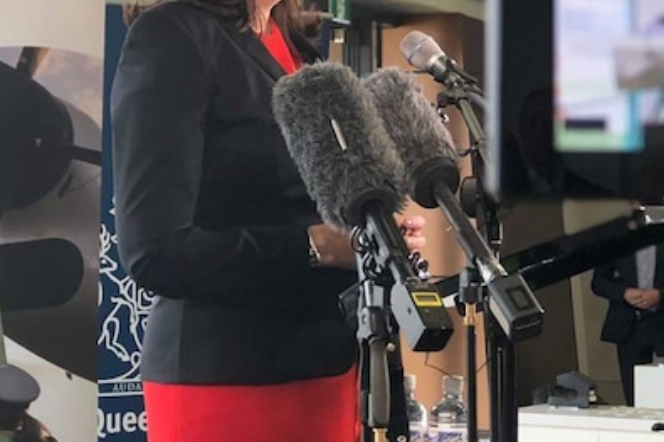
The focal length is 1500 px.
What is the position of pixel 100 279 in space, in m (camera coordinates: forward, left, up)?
(4.07, 0.63, -0.16)

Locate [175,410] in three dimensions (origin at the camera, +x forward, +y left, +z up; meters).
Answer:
(1.92, 0.20, -0.24)

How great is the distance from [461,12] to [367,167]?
244 inches

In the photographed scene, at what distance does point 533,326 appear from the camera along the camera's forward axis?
1.68 meters

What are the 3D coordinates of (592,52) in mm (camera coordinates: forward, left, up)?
(643, -112, 72)

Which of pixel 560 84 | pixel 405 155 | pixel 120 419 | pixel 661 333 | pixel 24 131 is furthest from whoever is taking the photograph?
pixel 661 333

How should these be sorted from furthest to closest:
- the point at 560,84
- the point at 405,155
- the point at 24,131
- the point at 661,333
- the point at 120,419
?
1. the point at 661,333
2. the point at 120,419
3. the point at 24,131
4. the point at 405,155
5. the point at 560,84

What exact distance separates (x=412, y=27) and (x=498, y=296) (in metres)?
6.31

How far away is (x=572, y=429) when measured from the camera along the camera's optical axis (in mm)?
5261

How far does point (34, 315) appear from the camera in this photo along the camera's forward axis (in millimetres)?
3632

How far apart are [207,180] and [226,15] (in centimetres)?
22

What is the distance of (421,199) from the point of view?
1.85 meters

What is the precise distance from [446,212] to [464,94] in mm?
335

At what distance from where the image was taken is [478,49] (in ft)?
23.6

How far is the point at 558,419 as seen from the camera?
530 cm

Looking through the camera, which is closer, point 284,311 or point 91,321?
point 284,311

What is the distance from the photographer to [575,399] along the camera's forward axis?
5.49 m

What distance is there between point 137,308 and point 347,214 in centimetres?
279

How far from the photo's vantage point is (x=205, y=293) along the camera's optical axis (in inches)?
73.5

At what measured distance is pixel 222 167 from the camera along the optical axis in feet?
6.34

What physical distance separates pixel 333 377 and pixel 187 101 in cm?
41

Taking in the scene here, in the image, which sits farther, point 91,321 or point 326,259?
point 91,321

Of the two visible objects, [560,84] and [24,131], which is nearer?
[560,84]
